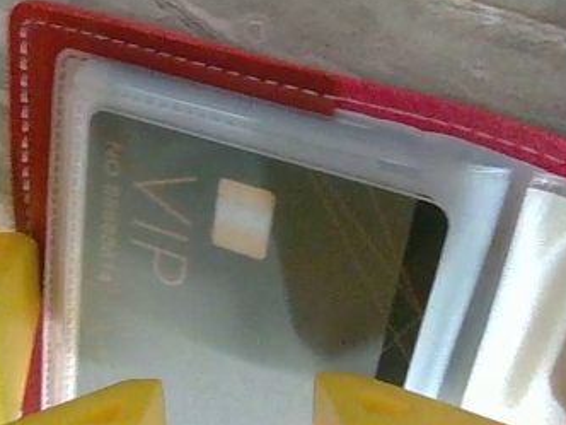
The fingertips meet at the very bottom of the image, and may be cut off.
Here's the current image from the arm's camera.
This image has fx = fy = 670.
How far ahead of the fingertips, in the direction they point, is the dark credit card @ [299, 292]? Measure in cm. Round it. around 2 centimeters
